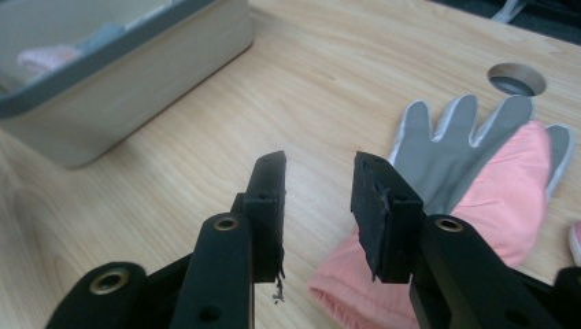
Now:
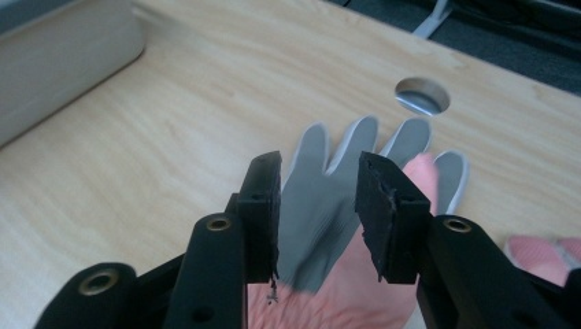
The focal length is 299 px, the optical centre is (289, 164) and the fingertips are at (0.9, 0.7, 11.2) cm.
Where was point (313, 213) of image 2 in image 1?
[428, 170]
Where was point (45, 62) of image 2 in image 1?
[191, 49]
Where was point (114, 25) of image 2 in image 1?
[238, 19]
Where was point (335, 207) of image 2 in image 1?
[447, 166]
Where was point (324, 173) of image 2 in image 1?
[431, 140]
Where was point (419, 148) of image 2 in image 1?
[523, 122]
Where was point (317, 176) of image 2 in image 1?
[427, 142]
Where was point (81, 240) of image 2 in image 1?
[223, 189]
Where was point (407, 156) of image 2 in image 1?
[511, 128]
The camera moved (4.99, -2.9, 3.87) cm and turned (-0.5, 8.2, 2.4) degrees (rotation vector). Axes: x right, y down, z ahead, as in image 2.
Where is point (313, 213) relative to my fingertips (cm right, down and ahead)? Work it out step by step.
In image 1: (428, 170)
Lens distortion: small
Corrected for the turn = (428, 170) rotated by (0.5, -8.2, -2.4) degrees = (379, 162)
Parallax in x = 379 - 313 = 66 px
Pixels from centre = 379 - 289 = 90 px
Depth = (focal length · move right - pixels from centre · move ahead) / parallax = (299 · 4.99 - 90 · 3.87) / 66 = (1492.01 - 348.3) / 66 = 1143.71 / 66 = 17.3 cm
Right of the camera = (x - centre x) · depth / focal length = (313 - 289) · 17.3 / 299 = 1.4 cm
Down from the camera = (y - centre y) · depth / focal length = (213 - 164) · 17.3 / 299 = 2.8 cm
From the fingertips = (right, down, depth) - fingertips = (1.4, 2.8, 17.3) - (0.9, 0.7, 11.2) = (0.5, 2.1, 6.1) cm
Between the fingers? no
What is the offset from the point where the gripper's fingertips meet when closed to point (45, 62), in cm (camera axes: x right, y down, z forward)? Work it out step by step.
In image 1: (191, 49)
Lens distortion: small
Corrected for the turn = (191, 49) rotated by (0.5, -8.2, -2.4) degrees = (135, 44)
Parallax in x = 135 - 45 = 90 px
Pixels from centre = 135 - 289 = -154 px
Depth = (focal length · move right - pixels from centre · move ahead) / parallax = (299 · 4.99 - (-154) · 3.87) / 90 = (1492.01 - (-595.98)) / 90 = 2087.99 / 90 = 23.2 cm
Right of the camera ≈ -19.2 cm
Down from the camera ≈ -8.0 cm
From the fingertips = (right, down, depth) - fingertips = (-19.2, -8.0, 23.2) - (0.9, 0.7, 11.2) = (-20.1, -8.7, 12.0) cm
Between the fingers? no
